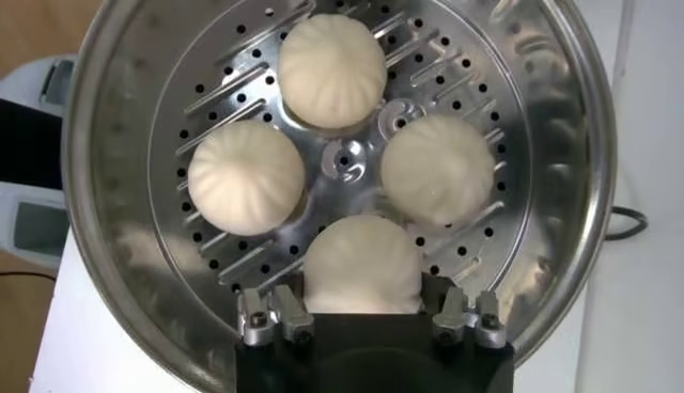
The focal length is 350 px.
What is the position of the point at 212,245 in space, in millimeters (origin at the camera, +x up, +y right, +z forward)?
(-34, -98, 256)

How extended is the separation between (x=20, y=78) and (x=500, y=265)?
48.94 inches

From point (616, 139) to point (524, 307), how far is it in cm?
10.6

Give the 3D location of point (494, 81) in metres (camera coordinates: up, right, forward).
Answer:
(0.086, 0.110, 0.258)

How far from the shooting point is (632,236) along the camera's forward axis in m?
0.40

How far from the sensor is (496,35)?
0.24 metres

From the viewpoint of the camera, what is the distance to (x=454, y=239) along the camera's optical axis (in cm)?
25.7

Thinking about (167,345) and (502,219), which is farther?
(502,219)

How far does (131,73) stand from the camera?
22.1 centimetres

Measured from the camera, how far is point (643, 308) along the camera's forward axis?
394 millimetres

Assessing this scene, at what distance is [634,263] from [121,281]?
1.632ft

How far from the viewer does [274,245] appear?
0.26 meters

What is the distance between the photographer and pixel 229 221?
8.61 inches

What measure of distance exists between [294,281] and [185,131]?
0.471ft

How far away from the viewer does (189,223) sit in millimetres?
256

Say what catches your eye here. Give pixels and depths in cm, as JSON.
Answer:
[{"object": "perforated tray", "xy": [193, 97], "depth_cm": 26.1}]

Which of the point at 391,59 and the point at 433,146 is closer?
the point at 433,146

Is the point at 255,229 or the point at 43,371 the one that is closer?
the point at 255,229
